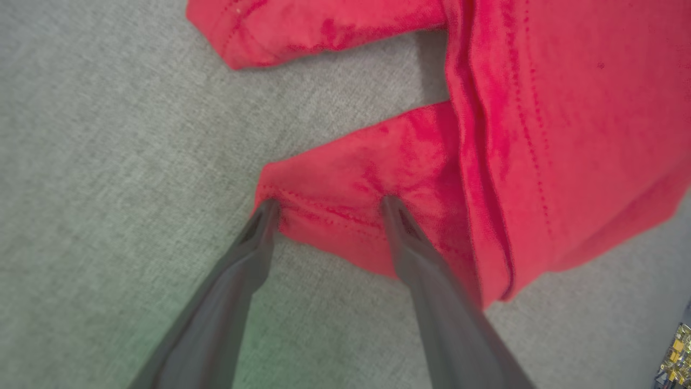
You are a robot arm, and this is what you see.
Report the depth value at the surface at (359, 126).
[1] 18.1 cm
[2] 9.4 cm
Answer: [2]
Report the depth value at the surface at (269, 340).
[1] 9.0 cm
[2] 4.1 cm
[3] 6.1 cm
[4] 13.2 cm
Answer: [1]
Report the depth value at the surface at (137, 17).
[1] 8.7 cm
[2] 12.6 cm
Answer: [1]
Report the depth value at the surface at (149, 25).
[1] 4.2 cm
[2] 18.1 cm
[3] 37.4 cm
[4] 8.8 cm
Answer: [4]
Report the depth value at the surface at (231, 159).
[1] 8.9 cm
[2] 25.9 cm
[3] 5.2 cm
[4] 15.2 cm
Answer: [1]
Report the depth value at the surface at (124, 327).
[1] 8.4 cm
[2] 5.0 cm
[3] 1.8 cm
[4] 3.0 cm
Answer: [1]
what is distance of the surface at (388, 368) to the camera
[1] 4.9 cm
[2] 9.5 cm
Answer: [2]
